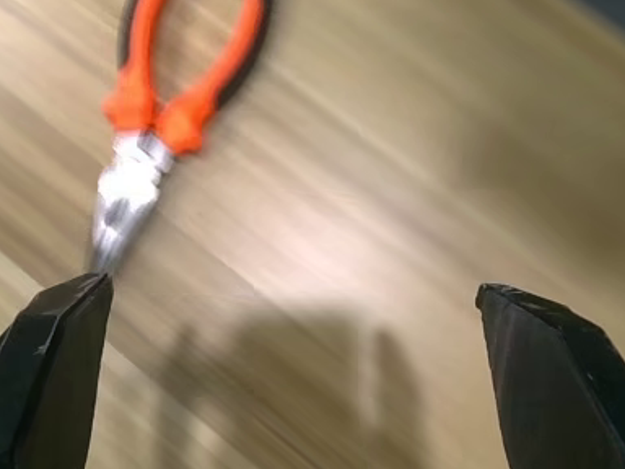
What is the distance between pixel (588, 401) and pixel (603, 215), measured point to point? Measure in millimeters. 204 mm
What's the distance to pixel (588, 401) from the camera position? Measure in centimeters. 9 cm
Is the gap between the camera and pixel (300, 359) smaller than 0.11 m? No
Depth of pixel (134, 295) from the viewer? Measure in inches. 11 in
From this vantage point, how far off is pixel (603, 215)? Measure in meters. 0.28 m
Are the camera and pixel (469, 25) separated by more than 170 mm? Yes
